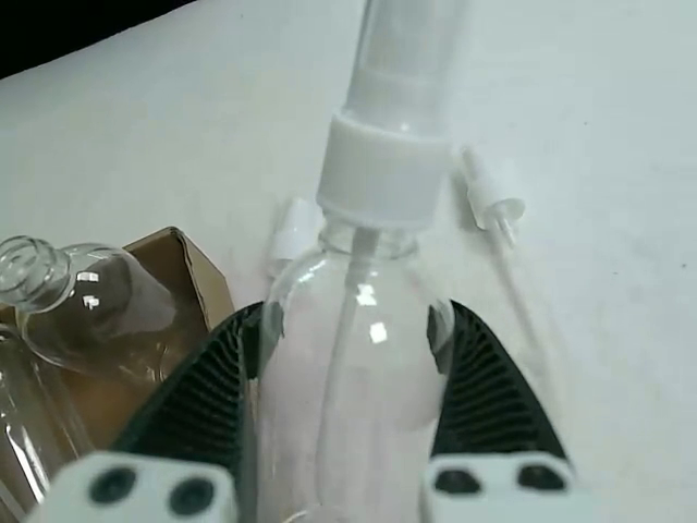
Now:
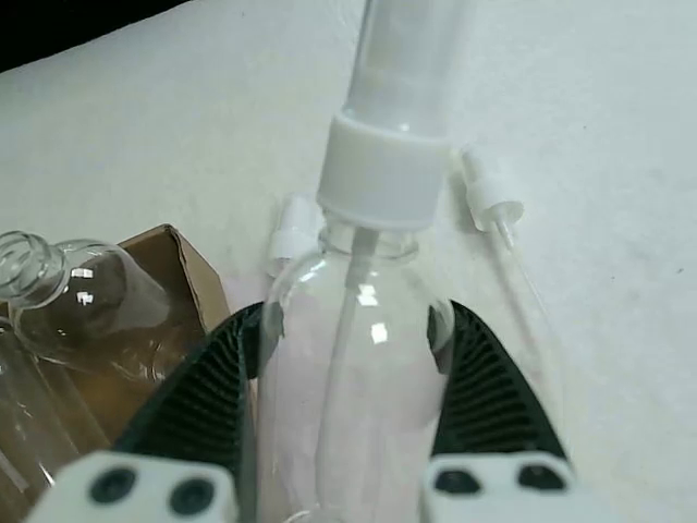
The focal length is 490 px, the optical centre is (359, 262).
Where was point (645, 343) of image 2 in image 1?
[646, 339]
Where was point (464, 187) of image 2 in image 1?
[465, 186]
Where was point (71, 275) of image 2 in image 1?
[77, 279]
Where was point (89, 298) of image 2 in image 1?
[95, 301]
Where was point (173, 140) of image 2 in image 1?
[174, 142]
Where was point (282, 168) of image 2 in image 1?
[283, 169]
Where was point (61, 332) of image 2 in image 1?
[67, 337]
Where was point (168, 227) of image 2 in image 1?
[173, 229]
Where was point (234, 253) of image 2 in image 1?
[236, 254]
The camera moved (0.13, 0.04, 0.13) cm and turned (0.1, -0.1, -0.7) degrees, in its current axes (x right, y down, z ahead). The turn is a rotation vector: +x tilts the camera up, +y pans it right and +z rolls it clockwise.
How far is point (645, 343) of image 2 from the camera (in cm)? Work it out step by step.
In image 1: (646, 339)
Lens distortion: small
Without the rotation = (646, 339) rotated by (-0.1, 0.1, 0.7) degrees = (646, 343)
Disparity in x = 646 - 645 = 1 px, too small to triangulate
Estimated depth ≈ 20.9 cm
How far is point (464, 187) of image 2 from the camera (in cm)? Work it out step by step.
In image 1: (465, 186)
Lens distortion: small
Without the rotation = (465, 186) rotated by (-0.1, 0.1, 0.7) degrees = (467, 188)
Disparity in x = 467 - 464 = 3 px, too small to triangulate
Estimated depth ≈ 26.3 cm
